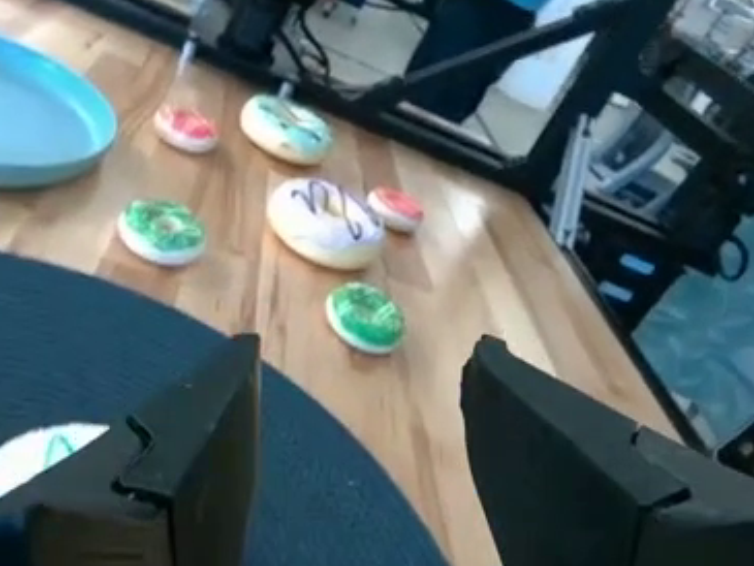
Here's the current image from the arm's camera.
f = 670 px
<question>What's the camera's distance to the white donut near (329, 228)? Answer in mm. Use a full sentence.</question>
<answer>The white donut near (329, 228) has a depth from the camera of 444 mm.</answer>
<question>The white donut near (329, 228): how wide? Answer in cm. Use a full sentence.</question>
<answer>From the image, the width of the white donut near (329, 228) is estimated at 8.4 cm.</answer>
